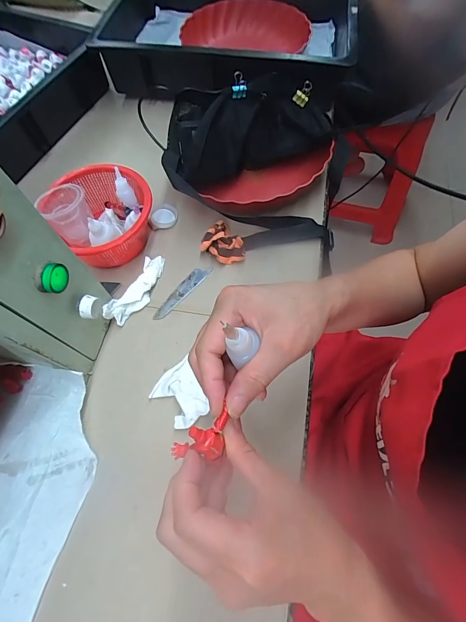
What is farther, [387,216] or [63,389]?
[387,216]

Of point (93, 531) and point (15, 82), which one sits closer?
point (93, 531)

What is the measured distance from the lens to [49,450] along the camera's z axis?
1.173 feet

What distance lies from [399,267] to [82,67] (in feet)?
2.02

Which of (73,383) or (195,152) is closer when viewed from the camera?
(73,383)

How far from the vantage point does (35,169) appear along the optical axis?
0.59 meters

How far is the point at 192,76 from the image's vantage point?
57.5 centimetres

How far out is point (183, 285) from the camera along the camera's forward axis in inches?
18.15

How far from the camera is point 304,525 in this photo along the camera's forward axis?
191 millimetres

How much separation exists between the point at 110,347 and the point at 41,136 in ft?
1.33

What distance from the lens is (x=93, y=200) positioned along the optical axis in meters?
0.50

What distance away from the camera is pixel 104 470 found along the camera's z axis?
364 mm

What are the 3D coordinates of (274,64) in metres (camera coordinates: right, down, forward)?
(0.066, -0.394, 0.527)

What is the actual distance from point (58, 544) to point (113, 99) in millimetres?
725

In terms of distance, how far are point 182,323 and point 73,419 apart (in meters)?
0.17

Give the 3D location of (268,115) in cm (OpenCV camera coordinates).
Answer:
(5.2, -28.6, 48.2)

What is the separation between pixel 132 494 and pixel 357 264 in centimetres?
130.6

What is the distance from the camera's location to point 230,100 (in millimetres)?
462

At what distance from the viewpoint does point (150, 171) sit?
0.72m

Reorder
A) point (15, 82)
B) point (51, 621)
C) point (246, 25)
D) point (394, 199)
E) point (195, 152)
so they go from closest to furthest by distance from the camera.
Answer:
point (51, 621) < point (195, 152) < point (15, 82) < point (246, 25) < point (394, 199)

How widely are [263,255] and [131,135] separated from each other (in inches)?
17.45

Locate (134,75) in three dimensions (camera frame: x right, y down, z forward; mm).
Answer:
(-178, -424, 593)

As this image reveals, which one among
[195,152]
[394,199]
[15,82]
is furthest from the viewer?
[394,199]
